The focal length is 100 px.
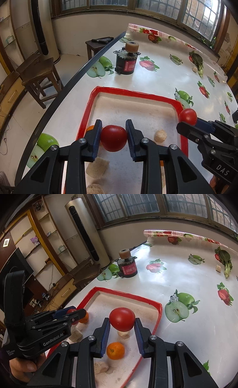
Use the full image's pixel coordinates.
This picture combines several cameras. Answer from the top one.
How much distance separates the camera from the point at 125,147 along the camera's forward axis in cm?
15.8

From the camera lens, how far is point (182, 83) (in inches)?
11.25

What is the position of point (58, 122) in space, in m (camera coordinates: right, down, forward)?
(-0.115, 0.049, 0.153)

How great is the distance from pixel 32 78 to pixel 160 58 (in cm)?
98.3

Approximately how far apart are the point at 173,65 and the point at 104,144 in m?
0.39

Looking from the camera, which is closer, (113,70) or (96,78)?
(96,78)

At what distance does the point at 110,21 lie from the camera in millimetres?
1001

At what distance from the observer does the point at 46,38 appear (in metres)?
1.01

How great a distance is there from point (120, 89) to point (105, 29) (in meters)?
1.32

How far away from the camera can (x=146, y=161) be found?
58 millimetres

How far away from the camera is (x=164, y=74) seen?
29.8cm

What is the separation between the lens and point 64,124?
0.16 m

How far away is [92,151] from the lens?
7.0 centimetres

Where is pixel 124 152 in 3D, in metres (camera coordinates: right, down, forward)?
(0.012, 0.098, 0.152)

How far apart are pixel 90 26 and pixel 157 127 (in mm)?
1516

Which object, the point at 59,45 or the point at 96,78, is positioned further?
the point at 59,45

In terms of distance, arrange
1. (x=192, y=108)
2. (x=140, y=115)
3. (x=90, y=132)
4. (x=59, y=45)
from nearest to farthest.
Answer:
(x=90, y=132), (x=140, y=115), (x=192, y=108), (x=59, y=45)
